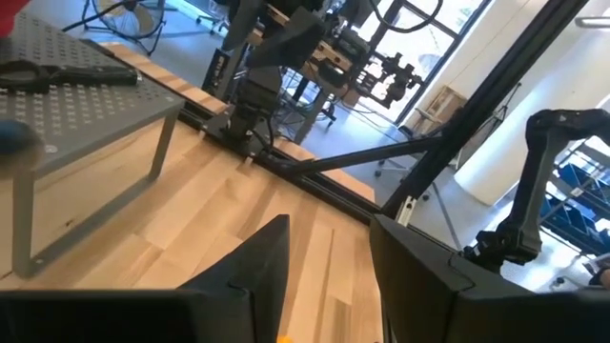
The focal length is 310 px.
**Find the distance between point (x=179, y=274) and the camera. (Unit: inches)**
It's roughly 14.1 inches from the lens.

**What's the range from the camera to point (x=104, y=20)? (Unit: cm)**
That's 257.1 centimetres.

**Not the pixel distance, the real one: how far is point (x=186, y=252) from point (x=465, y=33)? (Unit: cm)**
Somewhere around 446.2 centimetres.

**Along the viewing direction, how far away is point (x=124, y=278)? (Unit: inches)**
Roughly 12.8 inches.

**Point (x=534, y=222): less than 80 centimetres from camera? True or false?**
true

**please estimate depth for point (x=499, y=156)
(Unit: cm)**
It's 371.9 centimetres away.

